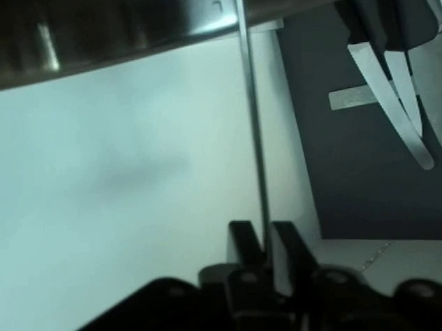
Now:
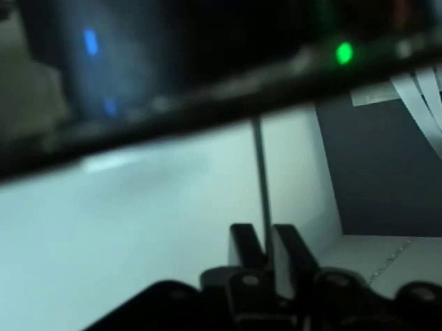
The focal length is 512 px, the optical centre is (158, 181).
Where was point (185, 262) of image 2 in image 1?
[167, 263]
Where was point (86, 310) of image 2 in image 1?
[65, 307]
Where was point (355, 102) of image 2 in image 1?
[333, 106]
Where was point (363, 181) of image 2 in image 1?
[342, 184]
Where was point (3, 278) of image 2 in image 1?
out of view
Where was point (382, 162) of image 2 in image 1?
[361, 165]
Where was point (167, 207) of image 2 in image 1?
[149, 204]
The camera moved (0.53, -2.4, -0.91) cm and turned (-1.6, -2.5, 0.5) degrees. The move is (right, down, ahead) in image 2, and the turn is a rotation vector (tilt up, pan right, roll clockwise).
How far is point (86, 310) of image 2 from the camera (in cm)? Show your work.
Same point in image 1: (65, 307)
Lens distortion: small
With the camera's turn undone = (65, 307) rotated by (1.6, 2.5, -0.5) degrees = (89, 292)
Shift in y = 292 − 310 = -18 px
Pixels from centre = 292 − 181 = 111 px
Depth = (focal length × move down − pixels from centre × move ahead) / shift = (512 × (-2.4) − 111 × (-0.91)) / (-18) = (-1228.8 − (-101.01)) / (-18) = -1127.79 / (-18) = 62.7 cm
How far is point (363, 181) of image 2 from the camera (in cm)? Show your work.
Same point in image 1: (342, 184)
Lens distortion: small
With the camera's turn undone = (342, 184) rotated by (1.6, 2.5, -0.5) degrees = (368, 168)
Shift in y = 168 − 181 = -13 px
Pixels from centre = 168 − 181 = -13 px
Depth = (focal length × move down − pixels from centre × move ahead) / shift = (512 × (-2.4) − (-13) × (-0.91)) / (-13) = (-1228.8 − 11.83) / (-13) = -1240.63 / (-13) = 95.4 cm
